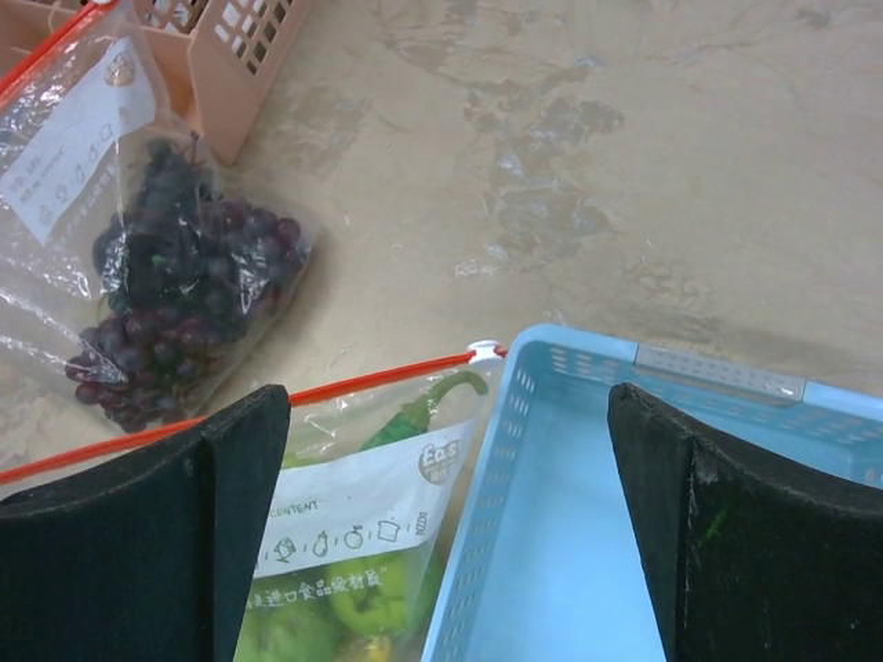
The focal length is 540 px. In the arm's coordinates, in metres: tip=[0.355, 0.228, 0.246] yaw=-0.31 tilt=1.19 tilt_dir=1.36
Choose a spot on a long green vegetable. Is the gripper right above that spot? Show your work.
Long green vegetable: at (431, 406)
Spot straight below the gripper: (538, 455)
Error right in the picture ≈ -0.035 m
Error up in the picture ≈ 0.015 m
Picture right, in the arm's axes = (cos(yaw), sin(yaw)) = (cos(-0.31), sin(-0.31)) = (0.952, -0.305)
Picture up, in the arm's axes = (-sin(yaw), cos(yaw)) = (0.305, 0.952)
Move = error right · picture right + error up · picture up = -0.035 · (0.952, -0.305) + 0.015 · (0.305, 0.952) = (-0.029, 0.025) m
Target = tip + move = (0.355, 0.228) + (-0.029, 0.025) = (0.326, 0.253) m
Distance to move = √((-0.029)² + 0.025²) = 0.038 m
Lined up (within 0.02 m)? 0.038 ≥ 0.02, so no
